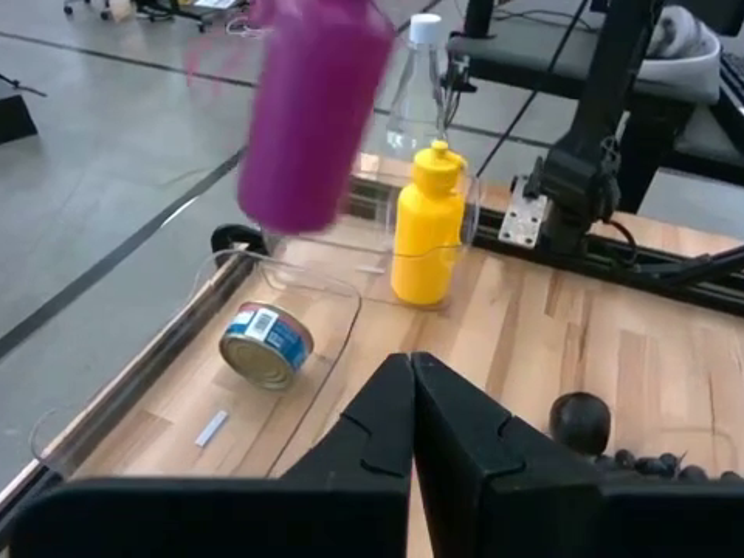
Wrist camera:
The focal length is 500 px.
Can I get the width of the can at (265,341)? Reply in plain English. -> Just about 7.7 cm.
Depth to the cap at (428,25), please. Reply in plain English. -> Close to 49.4 cm.
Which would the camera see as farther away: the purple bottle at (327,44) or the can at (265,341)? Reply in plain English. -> My answer is the can.
